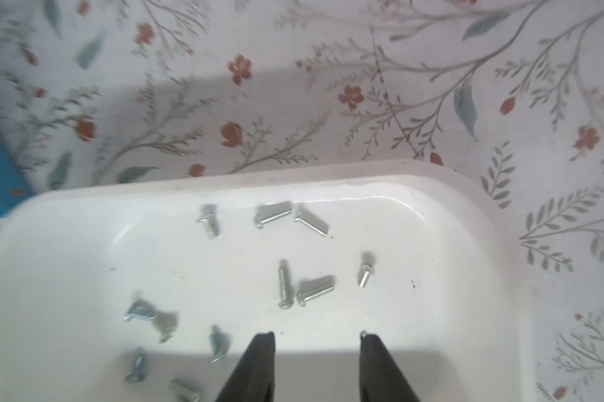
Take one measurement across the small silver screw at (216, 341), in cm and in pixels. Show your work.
Actual size ≈ 2.2 cm
Edges: (214, 325), (219, 359)
Apparent size = √((219 - 214)² + (359 - 325)²) = 34 px
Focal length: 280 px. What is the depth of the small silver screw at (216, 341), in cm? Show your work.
Depth = focal length · actual size / apparent size = 280 · 2.2 / 34 = 18.1 cm
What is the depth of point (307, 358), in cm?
18.5
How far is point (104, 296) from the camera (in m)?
0.191
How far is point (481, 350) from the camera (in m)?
0.141
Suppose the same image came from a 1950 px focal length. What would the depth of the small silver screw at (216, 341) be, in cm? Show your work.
Depth = focal length · actual size / apparent size = 1950 · 2.2 / 34 = 126.2 cm
